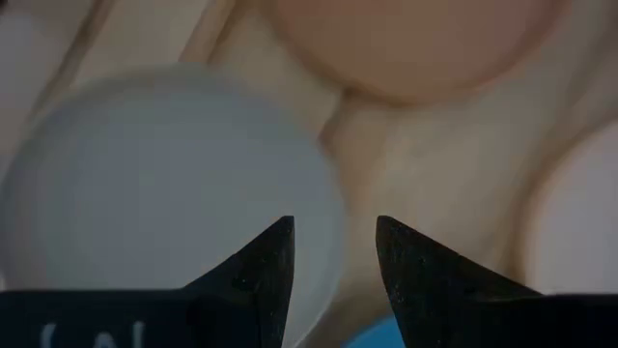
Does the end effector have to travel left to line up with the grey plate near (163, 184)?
yep
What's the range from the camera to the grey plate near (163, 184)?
Relative to the camera, the grey plate near (163, 184) sits at a depth of 0.181 metres.
